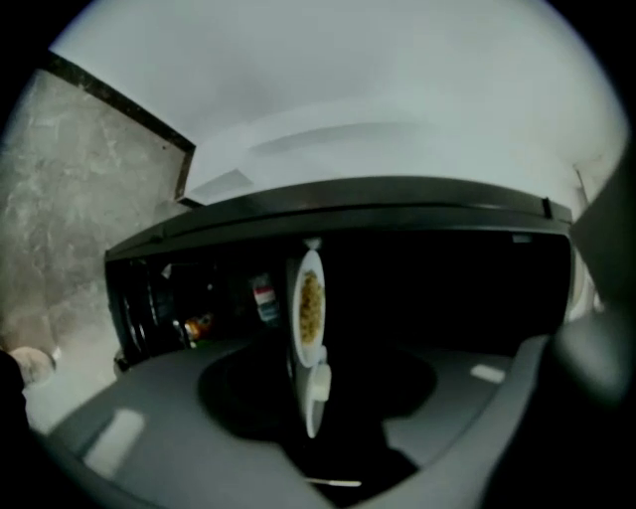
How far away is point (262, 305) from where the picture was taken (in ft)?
1.16

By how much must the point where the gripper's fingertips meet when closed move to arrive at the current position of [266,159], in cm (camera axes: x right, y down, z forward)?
(-21.2, -42.2, 39.8)

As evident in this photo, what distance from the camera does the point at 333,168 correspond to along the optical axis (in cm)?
45.9

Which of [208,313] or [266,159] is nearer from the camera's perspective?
[208,313]

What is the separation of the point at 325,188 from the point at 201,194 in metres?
0.71

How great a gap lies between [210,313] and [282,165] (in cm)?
55.2

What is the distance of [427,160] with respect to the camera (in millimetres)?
397

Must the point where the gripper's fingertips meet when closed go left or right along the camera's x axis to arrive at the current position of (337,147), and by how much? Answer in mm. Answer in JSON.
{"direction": "right", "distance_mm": 55}

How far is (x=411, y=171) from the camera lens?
0.41 metres

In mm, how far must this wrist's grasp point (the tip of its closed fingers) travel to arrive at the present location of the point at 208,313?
446

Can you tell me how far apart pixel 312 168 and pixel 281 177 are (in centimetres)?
11.5

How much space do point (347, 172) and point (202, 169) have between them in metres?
0.58

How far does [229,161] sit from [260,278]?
450 mm

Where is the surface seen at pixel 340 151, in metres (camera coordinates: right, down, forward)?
(0.072, -0.354, 0.455)

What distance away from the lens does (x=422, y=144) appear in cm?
39.8

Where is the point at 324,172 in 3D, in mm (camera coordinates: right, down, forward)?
(17, -274, 464)

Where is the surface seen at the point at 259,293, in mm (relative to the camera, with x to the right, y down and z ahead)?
(-150, 100, 356)

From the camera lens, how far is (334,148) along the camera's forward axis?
0.46m

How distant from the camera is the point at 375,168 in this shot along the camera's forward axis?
0.43m

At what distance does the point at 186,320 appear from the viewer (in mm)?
322

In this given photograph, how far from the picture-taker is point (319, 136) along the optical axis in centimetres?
46.4

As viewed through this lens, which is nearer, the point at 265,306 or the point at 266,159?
the point at 265,306

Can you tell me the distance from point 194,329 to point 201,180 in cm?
53.9

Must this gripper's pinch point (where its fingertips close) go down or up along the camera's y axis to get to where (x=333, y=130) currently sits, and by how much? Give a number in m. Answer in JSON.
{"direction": "up", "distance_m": 0.507}
